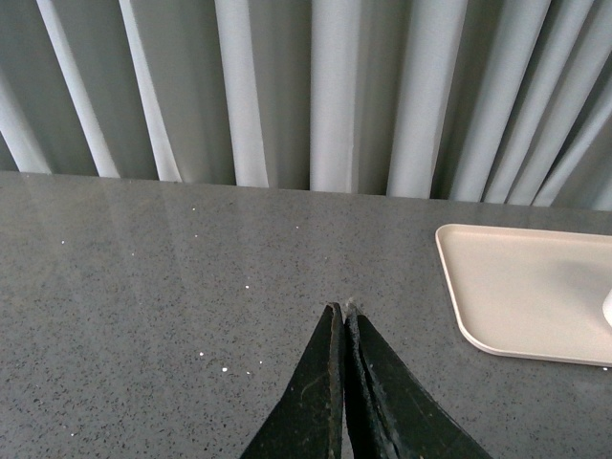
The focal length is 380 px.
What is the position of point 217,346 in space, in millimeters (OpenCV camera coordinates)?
(-85, 108, 370)

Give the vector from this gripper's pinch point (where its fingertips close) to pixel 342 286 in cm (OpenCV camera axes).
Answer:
(3.5, 3.8, 34.3)

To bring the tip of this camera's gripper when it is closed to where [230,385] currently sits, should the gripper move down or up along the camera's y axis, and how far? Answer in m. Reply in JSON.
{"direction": "down", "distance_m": 0.111}

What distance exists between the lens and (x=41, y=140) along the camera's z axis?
2.179ft

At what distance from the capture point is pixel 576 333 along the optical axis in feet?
1.272

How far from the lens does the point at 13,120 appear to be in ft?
2.072

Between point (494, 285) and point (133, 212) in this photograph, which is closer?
point (494, 285)

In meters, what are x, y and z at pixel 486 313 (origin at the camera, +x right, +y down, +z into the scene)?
(0.196, 0.084, 0.411)

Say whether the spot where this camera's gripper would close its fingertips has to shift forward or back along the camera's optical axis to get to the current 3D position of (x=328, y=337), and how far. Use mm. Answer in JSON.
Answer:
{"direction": "back", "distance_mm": 18}

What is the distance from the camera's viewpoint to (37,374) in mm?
341

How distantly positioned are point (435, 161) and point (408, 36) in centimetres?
18.8

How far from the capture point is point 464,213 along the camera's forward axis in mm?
588

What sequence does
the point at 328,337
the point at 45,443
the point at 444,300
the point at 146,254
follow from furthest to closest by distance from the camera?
the point at 146,254 → the point at 444,300 → the point at 45,443 → the point at 328,337

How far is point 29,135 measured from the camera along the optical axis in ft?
2.129

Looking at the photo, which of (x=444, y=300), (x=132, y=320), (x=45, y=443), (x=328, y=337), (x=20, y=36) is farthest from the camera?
(x=20, y=36)

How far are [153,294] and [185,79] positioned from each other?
1.084ft

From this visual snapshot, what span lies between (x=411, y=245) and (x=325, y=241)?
11.7cm

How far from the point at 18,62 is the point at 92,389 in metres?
0.553

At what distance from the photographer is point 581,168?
58.1 cm

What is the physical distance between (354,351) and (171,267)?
42.9 cm

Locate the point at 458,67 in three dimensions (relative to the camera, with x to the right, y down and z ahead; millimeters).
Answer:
(213, -234, 526)

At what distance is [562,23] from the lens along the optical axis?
0.448 metres

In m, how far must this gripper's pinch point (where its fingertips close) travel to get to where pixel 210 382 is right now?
0.275

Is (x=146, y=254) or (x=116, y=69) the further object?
(x=116, y=69)

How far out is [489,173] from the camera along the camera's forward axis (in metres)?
0.597

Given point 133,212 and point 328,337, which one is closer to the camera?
point 328,337

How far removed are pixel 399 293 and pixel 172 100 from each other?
43.0cm
